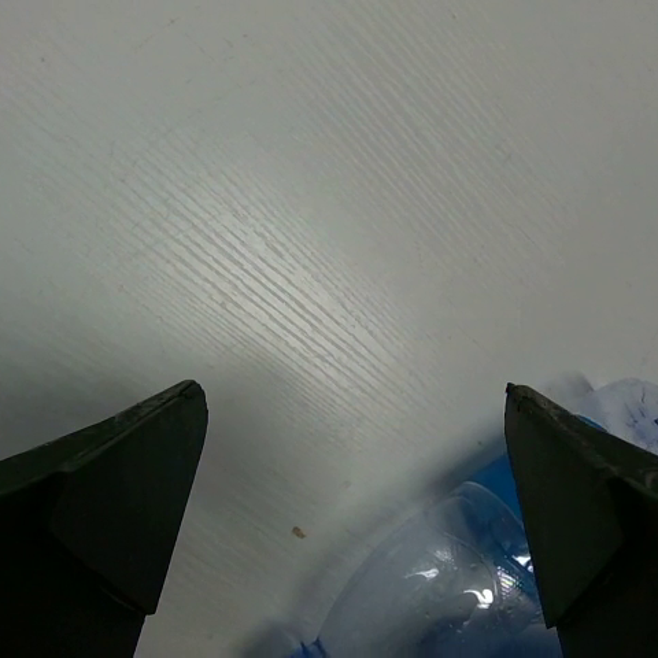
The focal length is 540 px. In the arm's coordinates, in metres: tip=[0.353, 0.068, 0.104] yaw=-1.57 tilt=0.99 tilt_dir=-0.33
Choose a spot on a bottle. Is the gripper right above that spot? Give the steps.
Bottle: at (444, 588)
Where the gripper would land: (268, 377)
Offset right in the picture ≈ 0.085 m
Offset up in the picture ≈ -0.104 m
Picture right, in the arm's axes = (cos(yaw), sin(yaw)) = (cos(-1.57), sin(-1.57)) = (0.001, -1.000)
Picture up, in the arm's axes = (-sin(yaw), cos(yaw)) = (1.000, 0.001)
Move = offset right · picture right + offset up · picture up = 0.085 · (0.001, -1.000) + (-0.104) · (1.000, 0.001) = (-0.104, -0.085) m
Goal = tip + move = (0.353, 0.068) + (-0.104, -0.085) = (0.249, -0.017) m
Length of the move = √((-0.104)² + (-0.085)²) = 0.134 m
Lined up (within 0.02 m)? 0.134 ≥ 0.02, so no
